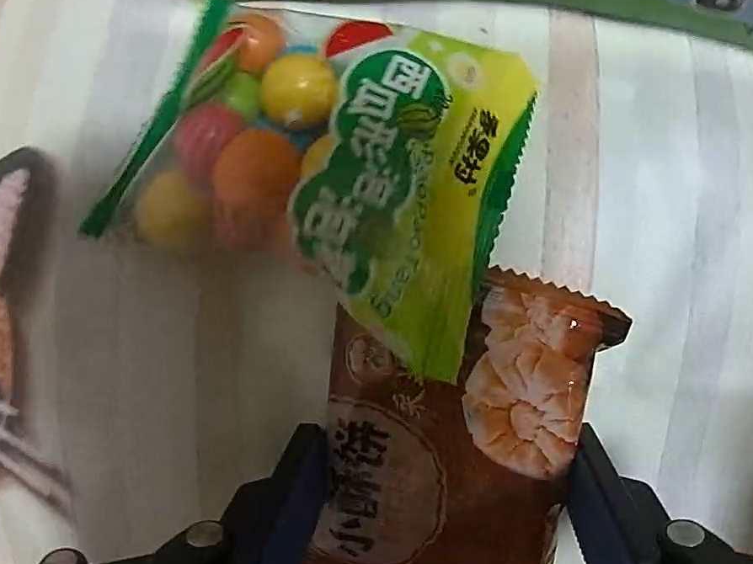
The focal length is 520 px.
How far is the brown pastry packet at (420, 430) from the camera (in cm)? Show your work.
True span ~ 5.2 cm
Edges: (328, 416), (573, 454)
Apparent span = sqrt((573 - 328)**2 + (454 - 416)**2) = 248 px
Distance from the camera = focal length * true span / apparent span = 520 * 5.2 / 248 = 10.9 cm
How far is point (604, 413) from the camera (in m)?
0.119
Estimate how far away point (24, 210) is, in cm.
11.0
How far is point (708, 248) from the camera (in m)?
0.118
